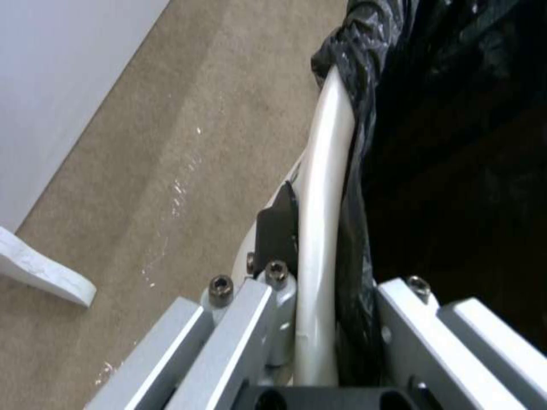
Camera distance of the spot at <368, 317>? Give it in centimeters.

From the lens, the spot at <368, 317> is about 9.0 cm away.

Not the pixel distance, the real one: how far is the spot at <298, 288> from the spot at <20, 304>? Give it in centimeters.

A string stretched from the spot at <298, 288> to the spot at <20, 304> would measure 52.3 cm.

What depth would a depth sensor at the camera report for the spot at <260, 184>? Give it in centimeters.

The depth of the spot at <260, 184> is 68.5 cm.

